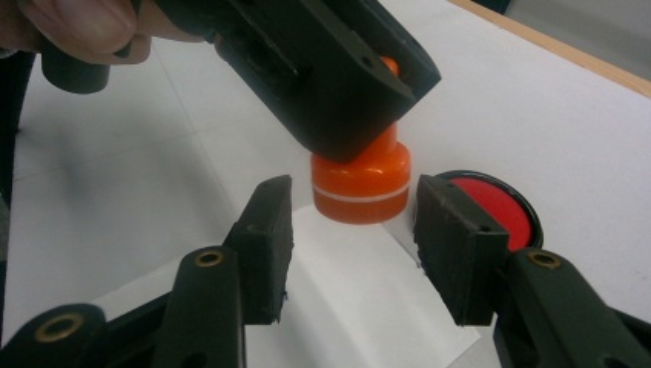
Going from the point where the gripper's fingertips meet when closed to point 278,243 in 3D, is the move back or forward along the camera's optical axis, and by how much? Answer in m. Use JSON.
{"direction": "back", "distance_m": 0.032}

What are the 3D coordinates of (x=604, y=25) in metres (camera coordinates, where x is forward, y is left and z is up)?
(1.297, -1.091, 0.619)

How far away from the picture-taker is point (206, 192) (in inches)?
7.82

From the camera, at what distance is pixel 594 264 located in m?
0.18

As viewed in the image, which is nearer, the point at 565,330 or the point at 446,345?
the point at 565,330

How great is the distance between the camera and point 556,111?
287 mm

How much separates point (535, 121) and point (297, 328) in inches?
9.93

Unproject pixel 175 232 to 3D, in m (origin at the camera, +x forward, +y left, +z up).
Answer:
(0.179, 0.080, -0.026)

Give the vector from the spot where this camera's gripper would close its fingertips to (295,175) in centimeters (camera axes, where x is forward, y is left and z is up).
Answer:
(10.1, 2.8, 1.2)

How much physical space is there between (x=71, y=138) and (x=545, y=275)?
0.876 ft

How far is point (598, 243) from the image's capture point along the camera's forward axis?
193 mm

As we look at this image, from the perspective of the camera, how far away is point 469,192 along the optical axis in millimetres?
198

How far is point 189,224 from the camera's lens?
18.2 cm

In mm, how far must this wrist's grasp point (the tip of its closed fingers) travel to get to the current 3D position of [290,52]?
51

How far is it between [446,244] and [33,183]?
9.04 inches

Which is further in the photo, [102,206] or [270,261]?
[102,206]

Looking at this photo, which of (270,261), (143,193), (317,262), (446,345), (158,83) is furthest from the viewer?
(158,83)

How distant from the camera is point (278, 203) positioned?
8.7cm

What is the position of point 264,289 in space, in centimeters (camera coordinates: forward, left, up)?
(7.4, 1.3, -2.3)

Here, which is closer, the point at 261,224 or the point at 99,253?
the point at 261,224

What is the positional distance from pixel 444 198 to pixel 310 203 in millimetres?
118

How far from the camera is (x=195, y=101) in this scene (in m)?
0.26

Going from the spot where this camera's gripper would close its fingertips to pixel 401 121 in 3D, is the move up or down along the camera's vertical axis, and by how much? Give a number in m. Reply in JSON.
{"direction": "up", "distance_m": 0.055}

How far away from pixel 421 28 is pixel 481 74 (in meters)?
0.10

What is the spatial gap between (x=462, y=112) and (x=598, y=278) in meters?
0.15

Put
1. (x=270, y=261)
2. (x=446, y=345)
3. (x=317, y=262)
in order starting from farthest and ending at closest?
(x=317, y=262) > (x=446, y=345) > (x=270, y=261)

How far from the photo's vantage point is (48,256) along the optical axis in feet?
0.54
